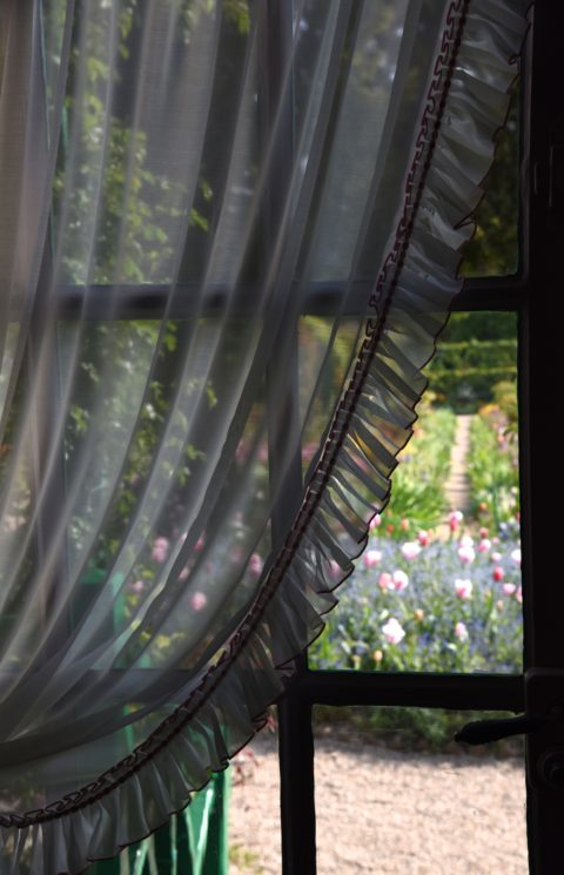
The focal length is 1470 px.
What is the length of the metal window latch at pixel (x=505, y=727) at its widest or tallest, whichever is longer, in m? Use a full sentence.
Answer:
In the real world, the longest dimension of the metal window latch at pixel (x=505, y=727) is about 0.11 metres.
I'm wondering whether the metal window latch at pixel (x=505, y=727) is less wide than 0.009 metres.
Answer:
nope
